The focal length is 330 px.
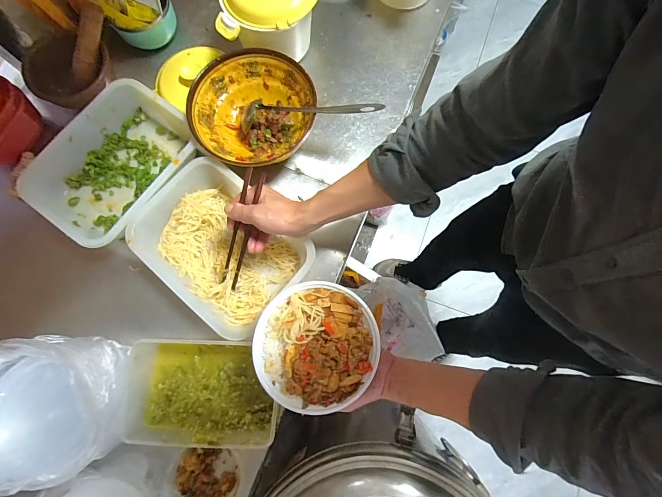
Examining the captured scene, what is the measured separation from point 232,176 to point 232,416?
1.308ft

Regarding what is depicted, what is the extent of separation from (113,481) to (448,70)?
1.826 meters

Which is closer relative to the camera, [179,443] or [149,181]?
[179,443]

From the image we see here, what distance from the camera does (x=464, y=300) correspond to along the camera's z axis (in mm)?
1323

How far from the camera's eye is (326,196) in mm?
449

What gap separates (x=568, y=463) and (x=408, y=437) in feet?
0.866

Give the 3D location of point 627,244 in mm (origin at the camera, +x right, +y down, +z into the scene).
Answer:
(240, -4, 266)

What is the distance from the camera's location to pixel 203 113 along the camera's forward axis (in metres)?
0.607

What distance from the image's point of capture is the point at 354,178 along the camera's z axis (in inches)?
17.19

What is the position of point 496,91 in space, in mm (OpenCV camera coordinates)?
(153, -145, 304)

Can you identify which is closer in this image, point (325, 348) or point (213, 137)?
point (325, 348)

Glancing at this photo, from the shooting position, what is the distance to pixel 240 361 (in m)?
0.562

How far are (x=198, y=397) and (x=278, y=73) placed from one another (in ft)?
1.930

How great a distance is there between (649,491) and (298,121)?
0.647 meters

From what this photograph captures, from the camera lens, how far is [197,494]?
510mm

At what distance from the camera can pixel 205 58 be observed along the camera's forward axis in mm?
659

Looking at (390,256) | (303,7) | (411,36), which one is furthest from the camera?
(390,256)

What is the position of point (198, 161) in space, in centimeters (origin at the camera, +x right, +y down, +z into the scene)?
(-23.0, -15.1, 57.1)

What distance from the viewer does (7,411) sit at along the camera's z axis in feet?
1.463

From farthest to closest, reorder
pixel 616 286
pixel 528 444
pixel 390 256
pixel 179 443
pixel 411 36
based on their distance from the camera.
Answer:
pixel 390 256
pixel 411 36
pixel 179 443
pixel 528 444
pixel 616 286

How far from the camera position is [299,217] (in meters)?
0.464

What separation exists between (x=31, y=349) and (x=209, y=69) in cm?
52.1

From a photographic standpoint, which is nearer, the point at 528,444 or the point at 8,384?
the point at 528,444
